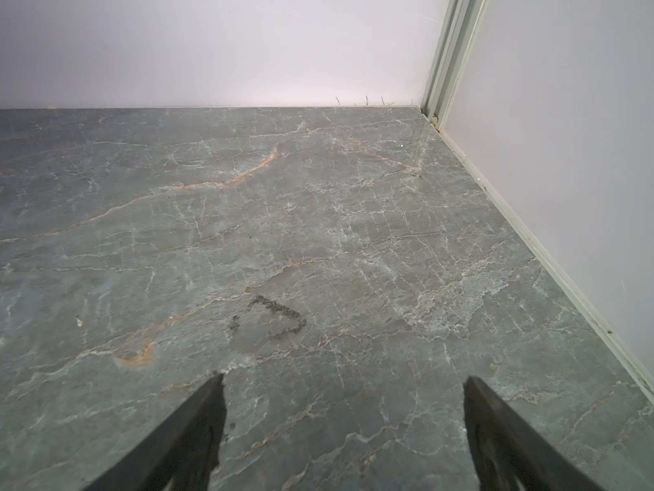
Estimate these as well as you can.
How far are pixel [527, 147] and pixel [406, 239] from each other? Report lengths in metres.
approximately 0.186 m
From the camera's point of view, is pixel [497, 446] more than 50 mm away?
yes
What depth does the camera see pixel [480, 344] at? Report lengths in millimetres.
approximately 185 mm
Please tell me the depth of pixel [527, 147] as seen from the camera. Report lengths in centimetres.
approximately 28.9 cm
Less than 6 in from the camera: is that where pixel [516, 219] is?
no
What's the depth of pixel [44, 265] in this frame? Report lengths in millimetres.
approximately 209 mm
